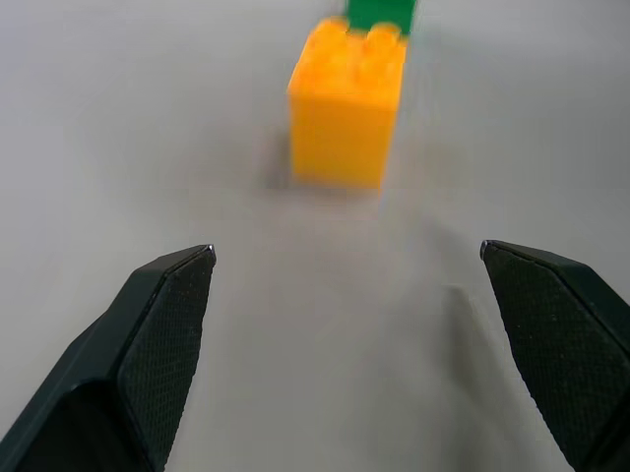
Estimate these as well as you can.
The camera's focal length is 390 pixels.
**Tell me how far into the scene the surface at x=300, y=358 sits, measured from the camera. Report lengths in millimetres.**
98 mm.

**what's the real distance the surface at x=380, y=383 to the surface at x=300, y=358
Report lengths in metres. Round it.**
0.02 m.

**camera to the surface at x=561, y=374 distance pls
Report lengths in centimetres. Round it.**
7 cm.

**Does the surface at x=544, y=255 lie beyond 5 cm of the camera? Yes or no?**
Yes.

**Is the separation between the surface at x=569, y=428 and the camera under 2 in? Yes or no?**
No.

